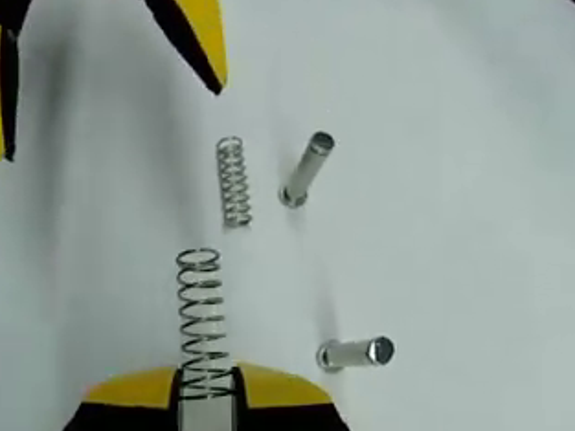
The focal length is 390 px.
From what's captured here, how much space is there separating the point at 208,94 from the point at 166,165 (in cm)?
6.3

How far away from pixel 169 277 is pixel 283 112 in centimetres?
13.3

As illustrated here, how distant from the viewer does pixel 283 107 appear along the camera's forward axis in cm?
25.8

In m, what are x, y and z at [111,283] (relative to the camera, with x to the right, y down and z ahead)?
(-0.091, 0.037, 0.188)

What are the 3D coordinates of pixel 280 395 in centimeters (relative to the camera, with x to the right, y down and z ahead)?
(0.0, 4.7, 9.4)

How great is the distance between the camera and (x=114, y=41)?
0.254 m

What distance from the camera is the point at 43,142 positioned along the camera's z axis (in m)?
0.210

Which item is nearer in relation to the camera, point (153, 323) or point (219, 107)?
point (153, 323)

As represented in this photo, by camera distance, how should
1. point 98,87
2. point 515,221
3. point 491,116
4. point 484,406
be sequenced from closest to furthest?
point 484,406
point 98,87
point 515,221
point 491,116

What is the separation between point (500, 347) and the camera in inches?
8.90

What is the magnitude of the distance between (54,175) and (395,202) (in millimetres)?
215

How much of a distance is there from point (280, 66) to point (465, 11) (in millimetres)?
284

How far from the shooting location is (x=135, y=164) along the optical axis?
21.7cm

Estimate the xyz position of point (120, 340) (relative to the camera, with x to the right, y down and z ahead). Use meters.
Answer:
(-0.082, 0.065, 0.177)

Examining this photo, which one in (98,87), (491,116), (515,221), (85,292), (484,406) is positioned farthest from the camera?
(491,116)

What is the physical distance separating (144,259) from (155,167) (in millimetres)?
57

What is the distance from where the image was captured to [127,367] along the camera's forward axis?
17.3cm

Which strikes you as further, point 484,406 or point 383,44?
point 383,44

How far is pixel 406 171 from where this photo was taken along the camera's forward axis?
261 millimetres

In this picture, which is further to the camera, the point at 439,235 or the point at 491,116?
the point at 491,116

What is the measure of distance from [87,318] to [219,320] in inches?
2.73

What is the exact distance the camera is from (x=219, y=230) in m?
0.213

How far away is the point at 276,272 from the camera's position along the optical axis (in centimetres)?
21.1
